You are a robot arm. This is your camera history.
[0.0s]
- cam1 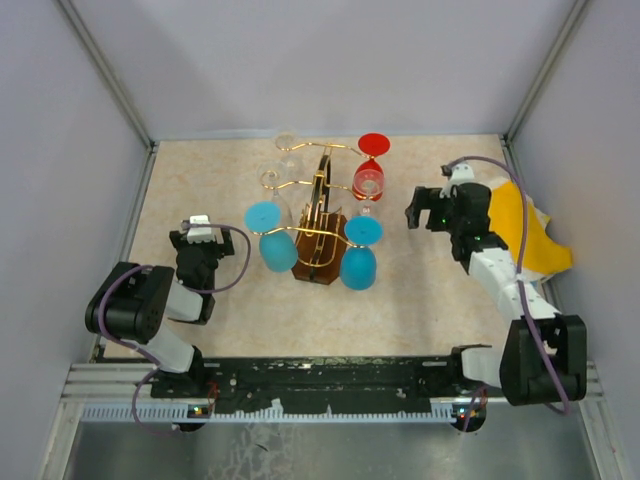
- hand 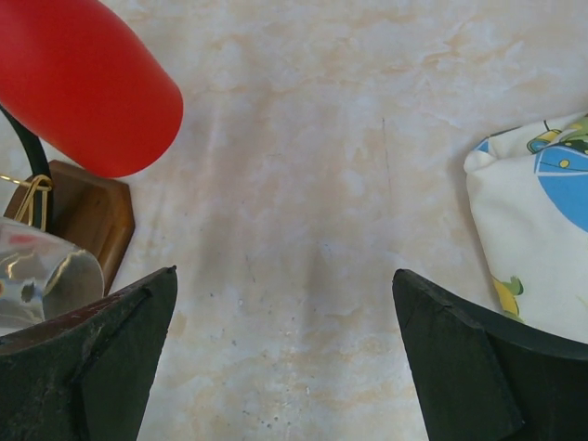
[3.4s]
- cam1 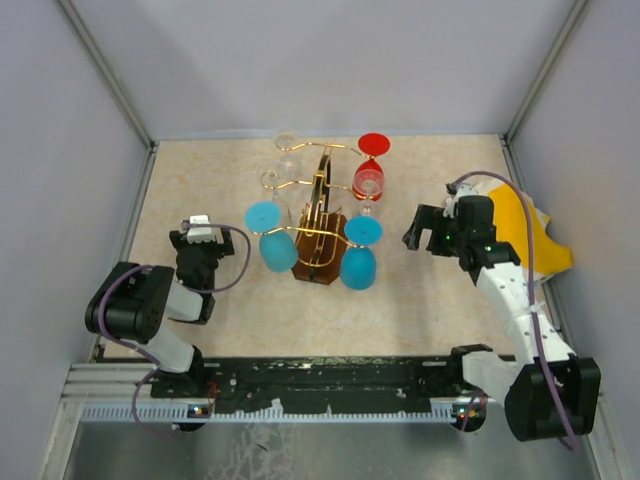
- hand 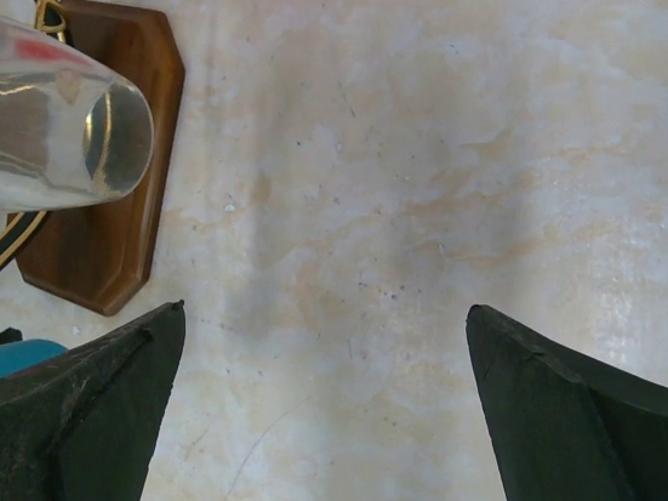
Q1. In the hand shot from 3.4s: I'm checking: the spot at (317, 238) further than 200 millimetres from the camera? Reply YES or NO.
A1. YES

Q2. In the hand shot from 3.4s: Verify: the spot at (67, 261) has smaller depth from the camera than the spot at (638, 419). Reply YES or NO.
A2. NO

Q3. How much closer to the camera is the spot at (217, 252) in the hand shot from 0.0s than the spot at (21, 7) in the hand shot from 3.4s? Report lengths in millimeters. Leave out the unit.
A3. 56

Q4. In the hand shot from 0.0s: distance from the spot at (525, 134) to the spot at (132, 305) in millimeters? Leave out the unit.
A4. 277

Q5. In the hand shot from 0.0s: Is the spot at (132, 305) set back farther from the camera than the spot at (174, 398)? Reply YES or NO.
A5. NO

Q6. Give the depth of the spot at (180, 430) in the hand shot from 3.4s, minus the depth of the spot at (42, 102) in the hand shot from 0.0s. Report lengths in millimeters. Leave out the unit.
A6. 163

